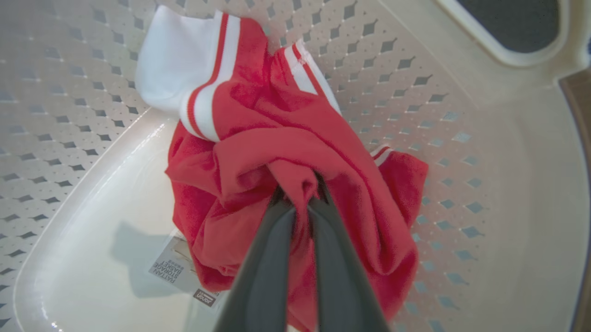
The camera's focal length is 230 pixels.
Which one is more distant from the lens: the spot at pixel (395, 119) or the spot at pixel (57, 66)? Reply in plain English. From the camera's viewpoint, the farther of the spot at pixel (395, 119) and the spot at pixel (57, 66) is the spot at pixel (395, 119).
Which one is more distant from the lens: the spot at pixel (344, 54) or the spot at pixel (461, 25)? Reply in plain English. From the camera's viewpoint, the farther of the spot at pixel (344, 54) and the spot at pixel (461, 25) is the spot at pixel (344, 54).
Which one is more distant from the lens: the spot at pixel (508, 263) or the spot at pixel (141, 180)? Reply in plain English. From the camera's viewpoint, the farther of the spot at pixel (508, 263) and the spot at pixel (141, 180) is the spot at pixel (141, 180).
